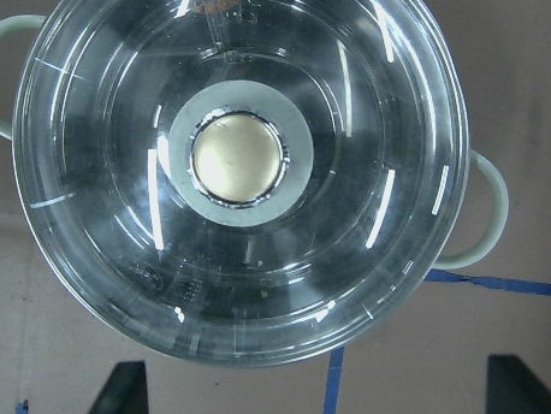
- What is the separation between the fingertips and the lid? Reply in plain English.
- That's about 0.111 m.
